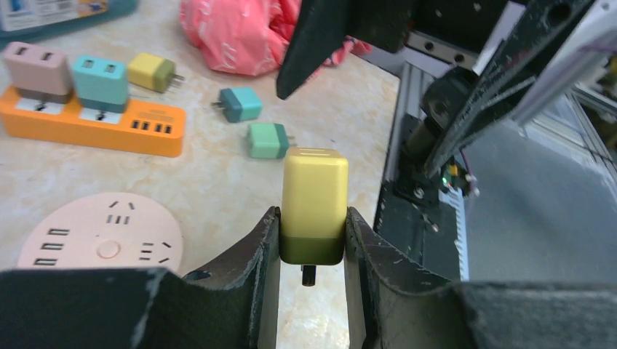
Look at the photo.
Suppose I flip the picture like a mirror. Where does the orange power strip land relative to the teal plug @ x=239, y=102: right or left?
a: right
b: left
a

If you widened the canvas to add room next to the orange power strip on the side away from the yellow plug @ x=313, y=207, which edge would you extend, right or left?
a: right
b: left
b

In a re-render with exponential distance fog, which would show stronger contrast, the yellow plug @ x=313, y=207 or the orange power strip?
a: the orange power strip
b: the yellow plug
b

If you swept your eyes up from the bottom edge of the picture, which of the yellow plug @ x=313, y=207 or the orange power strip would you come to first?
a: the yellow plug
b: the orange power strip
a

